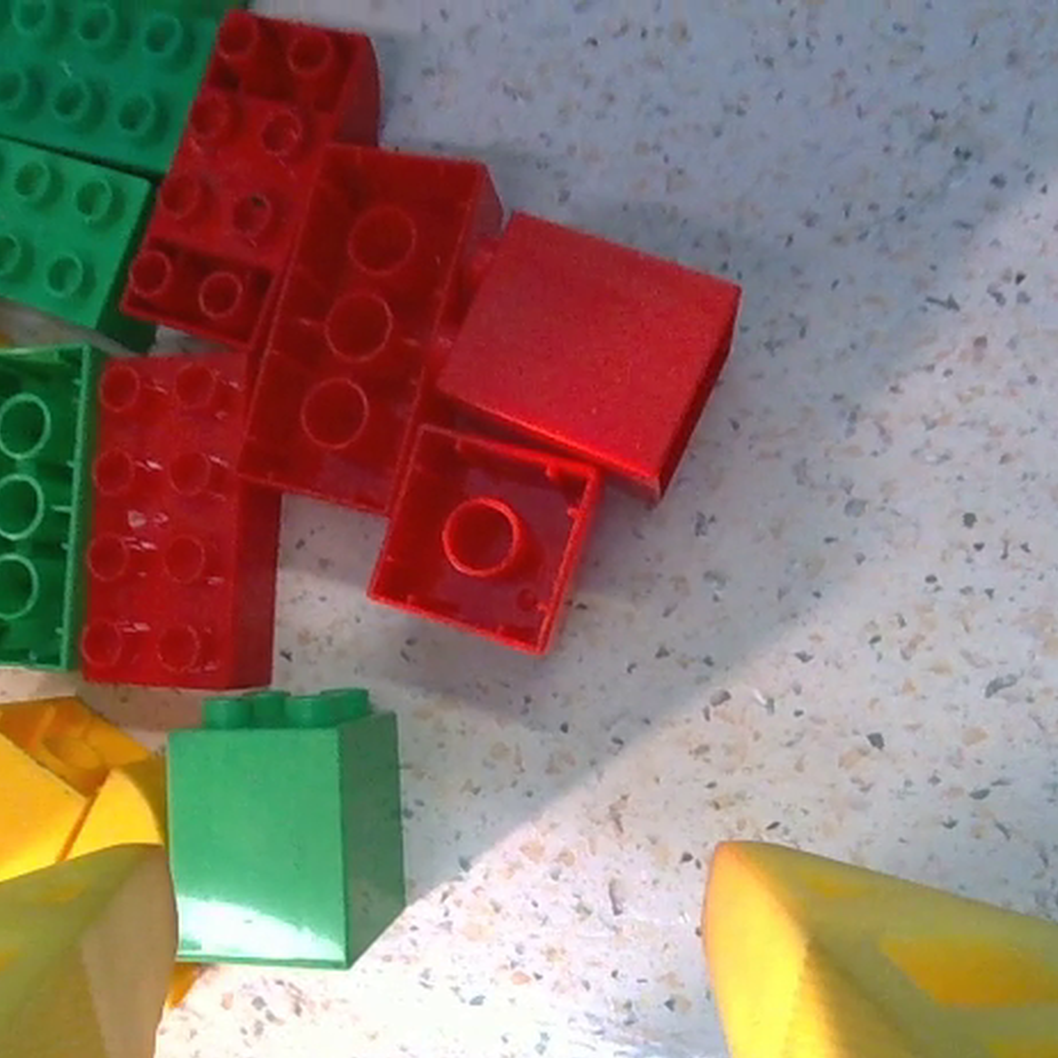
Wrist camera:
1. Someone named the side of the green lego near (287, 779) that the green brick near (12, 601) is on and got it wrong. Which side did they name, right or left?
Right
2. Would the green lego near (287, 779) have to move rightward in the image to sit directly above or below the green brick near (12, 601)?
No
